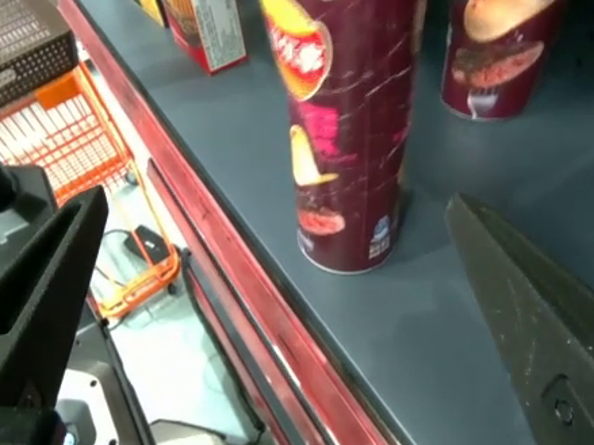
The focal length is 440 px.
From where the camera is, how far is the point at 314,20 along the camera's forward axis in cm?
16.4

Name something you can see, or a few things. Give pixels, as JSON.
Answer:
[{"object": "orange cart", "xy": [41, 135]}]

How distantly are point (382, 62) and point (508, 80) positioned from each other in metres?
0.20

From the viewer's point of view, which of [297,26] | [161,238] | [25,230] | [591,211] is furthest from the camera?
[161,238]

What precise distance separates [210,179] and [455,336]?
0.735 ft

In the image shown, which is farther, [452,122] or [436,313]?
[452,122]

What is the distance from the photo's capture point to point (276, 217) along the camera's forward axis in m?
0.34

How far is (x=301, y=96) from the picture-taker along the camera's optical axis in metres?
0.19

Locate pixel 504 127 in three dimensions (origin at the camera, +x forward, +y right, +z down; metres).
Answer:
(0.374, 0.165, -0.076)

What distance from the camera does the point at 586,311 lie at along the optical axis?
0.274 ft

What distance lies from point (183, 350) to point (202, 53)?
36.84 inches

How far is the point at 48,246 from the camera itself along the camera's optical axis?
0.09 meters

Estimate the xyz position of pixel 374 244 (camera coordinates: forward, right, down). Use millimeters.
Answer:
(277, 46, 13)

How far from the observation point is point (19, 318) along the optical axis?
7.3 centimetres

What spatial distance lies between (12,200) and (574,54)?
602 mm

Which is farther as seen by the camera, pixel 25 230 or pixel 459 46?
pixel 25 230

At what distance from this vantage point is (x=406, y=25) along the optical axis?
170 mm

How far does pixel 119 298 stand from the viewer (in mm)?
1210
